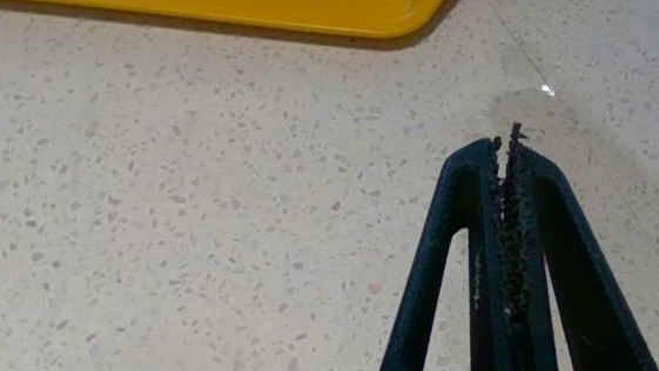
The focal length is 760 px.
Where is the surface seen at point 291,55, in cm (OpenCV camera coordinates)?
(-1.6, -5.8, 34.5)

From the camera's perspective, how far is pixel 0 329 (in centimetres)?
28.4

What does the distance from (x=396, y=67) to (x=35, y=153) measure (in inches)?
6.04

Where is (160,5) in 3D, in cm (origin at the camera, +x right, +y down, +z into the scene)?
(-7.4, -8.1, 35.4)

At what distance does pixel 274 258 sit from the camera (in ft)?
0.962

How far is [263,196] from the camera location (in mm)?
308

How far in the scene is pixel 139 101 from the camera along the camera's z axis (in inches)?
13.16

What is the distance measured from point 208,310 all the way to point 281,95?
10.1 centimetres

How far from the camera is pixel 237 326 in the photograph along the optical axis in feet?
0.918

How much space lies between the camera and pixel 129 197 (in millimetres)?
310

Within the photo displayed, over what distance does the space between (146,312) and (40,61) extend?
0.131 metres

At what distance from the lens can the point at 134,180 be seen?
12.37 inches

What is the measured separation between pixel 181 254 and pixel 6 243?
0.065m

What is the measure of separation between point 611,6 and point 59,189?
0.264 metres

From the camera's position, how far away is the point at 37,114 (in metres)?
0.333

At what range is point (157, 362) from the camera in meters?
0.274

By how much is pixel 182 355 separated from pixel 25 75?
0.148 meters

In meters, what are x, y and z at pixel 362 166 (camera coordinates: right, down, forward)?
(0.014, -0.008, 0.312)
